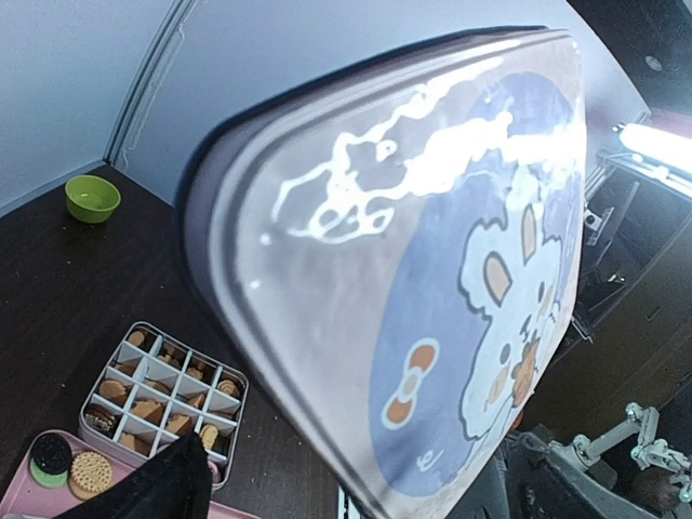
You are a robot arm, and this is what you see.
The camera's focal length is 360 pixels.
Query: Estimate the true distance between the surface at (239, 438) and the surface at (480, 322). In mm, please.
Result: 467 millimeters
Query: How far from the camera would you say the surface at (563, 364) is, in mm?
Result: 2563 millimeters
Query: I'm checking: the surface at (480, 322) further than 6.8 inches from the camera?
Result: no
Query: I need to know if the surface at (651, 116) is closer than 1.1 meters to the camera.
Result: yes
